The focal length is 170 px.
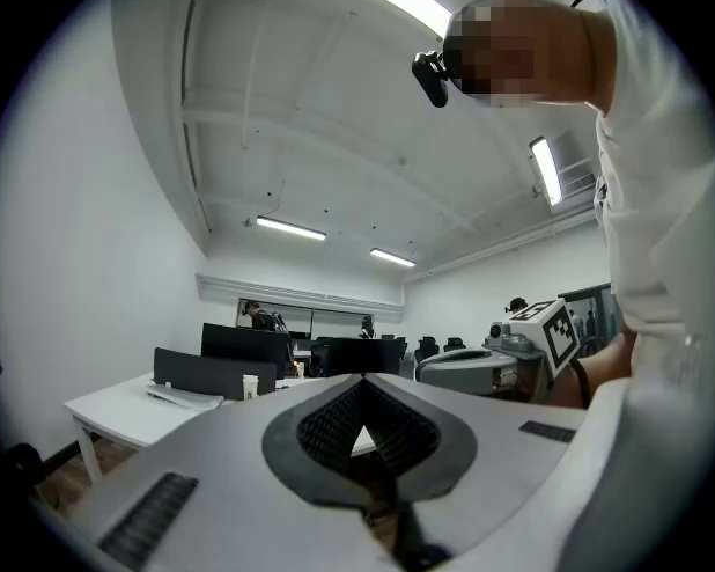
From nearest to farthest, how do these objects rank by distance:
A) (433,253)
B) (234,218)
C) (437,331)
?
(234,218) → (437,331) → (433,253)

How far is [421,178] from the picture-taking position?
239.1cm

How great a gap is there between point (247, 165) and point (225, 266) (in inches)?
95.39

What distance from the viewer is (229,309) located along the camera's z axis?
355.9 centimetres

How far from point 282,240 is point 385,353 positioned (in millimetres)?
3971

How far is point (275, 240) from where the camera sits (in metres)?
4.169

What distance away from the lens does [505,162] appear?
5.775 feet

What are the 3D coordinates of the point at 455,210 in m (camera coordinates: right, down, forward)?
(1.859, -1.449, 2.901)

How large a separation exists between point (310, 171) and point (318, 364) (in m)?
3.327

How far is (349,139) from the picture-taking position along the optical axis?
6.143 ft

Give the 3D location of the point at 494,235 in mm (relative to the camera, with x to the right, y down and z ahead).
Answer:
(2971, -1093, 3114)

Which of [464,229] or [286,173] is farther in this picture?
[464,229]

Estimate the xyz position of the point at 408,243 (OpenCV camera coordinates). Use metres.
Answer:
(1.310, -1.080, 4.266)

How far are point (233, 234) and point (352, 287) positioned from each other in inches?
133.53

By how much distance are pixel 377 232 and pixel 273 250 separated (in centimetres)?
260.4

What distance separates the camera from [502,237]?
2.907m

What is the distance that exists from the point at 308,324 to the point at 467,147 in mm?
4846

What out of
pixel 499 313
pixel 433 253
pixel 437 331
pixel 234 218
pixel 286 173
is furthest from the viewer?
pixel 433 253

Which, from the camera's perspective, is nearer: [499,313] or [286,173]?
[286,173]

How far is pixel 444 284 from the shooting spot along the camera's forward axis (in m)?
4.173

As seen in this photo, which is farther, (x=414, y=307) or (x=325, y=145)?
(x=414, y=307)

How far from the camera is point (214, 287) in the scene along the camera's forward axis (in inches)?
135.03

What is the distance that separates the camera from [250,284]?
3.416 metres
